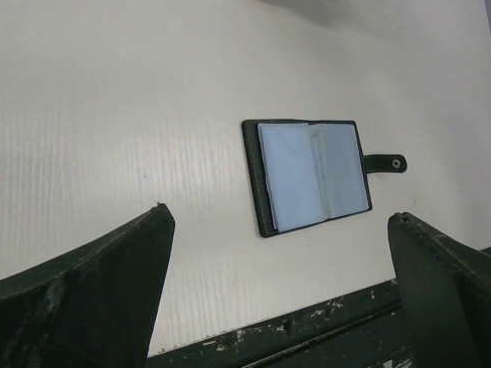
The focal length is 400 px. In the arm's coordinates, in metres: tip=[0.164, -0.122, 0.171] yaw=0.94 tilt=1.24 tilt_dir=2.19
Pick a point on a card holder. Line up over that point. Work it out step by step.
Card holder: at (309, 176)
Spot straight below the gripper: (128, 240)
Error right in the image ≈ 0.160 m
Error up in the image ≈ 0.066 m
Image right, in the arm's axes = (cos(yaw), sin(yaw)) = (cos(0.94), sin(0.94)) = (0.590, 0.808)
Image up, in the arm's axes = (-sin(yaw), cos(yaw)) = (-0.808, 0.590)
Move = error right · image right + error up · image up = 0.160 · (0.590, 0.808) + 0.066 · (-0.808, 0.590) = (0.041, 0.168) m
Goal = tip + move = (0.164, -0.122) + (0.041, 0.168) = (0.205, 0.046) m
Distance to move = √(0.041² + 0.168²) = 0.173 m
Already lined up (within 0.02 m)? 0.173 ≥ 0.02, so no
